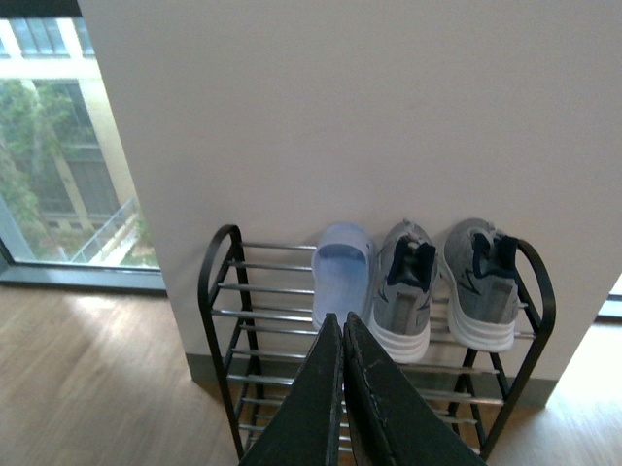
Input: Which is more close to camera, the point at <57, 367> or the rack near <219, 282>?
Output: The rack near <219, 282>.
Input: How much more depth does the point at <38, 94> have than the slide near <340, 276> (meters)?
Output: 0.491 m.
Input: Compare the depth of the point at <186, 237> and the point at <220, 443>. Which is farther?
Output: The point at <220, 443>.
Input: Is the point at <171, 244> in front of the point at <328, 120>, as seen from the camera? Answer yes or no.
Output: No.
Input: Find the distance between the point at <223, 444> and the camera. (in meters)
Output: 0.927 m.
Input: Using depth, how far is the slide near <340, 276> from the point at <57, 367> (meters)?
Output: 0.995 m.
